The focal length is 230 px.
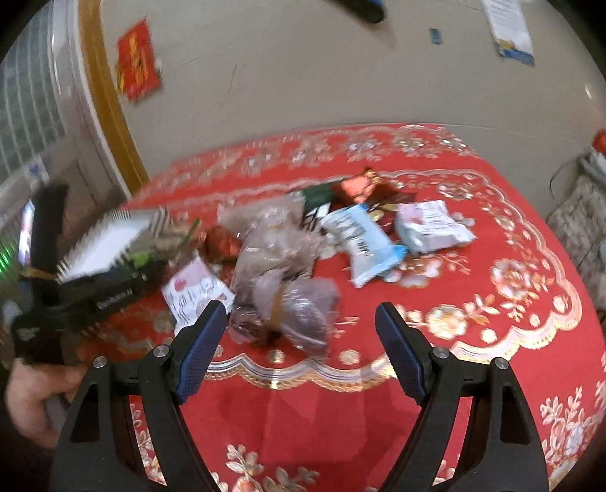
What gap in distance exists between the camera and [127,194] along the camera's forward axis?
0.67 metres

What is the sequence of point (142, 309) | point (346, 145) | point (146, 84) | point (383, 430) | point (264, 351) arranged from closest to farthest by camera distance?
point (383, 430) → point (264, 351) → point (142, 309) → point (346, 145) → point (146, 84)

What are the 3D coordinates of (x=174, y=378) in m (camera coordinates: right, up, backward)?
(-0.041, -0.043, -0.060)

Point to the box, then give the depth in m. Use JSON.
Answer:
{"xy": [110, 234], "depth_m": 0.361}

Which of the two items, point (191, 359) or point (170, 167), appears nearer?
point (191, 359)

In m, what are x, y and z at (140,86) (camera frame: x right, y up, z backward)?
(-0.522, 0.529, -0.492)

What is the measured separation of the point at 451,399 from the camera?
4.6 cm

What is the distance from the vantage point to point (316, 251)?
19.1cm

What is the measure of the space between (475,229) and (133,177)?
0.97 meters

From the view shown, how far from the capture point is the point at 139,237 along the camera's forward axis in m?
0.25

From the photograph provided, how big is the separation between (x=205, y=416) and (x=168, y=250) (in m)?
0.18

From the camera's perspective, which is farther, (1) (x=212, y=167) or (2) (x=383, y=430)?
(1) (x=212, y=167)

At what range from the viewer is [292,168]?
15.05 inches

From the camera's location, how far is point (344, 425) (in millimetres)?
103

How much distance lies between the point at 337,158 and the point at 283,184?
0.371 feet

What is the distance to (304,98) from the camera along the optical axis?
1.722ft

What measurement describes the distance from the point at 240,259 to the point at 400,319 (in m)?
0.13

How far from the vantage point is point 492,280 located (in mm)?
143
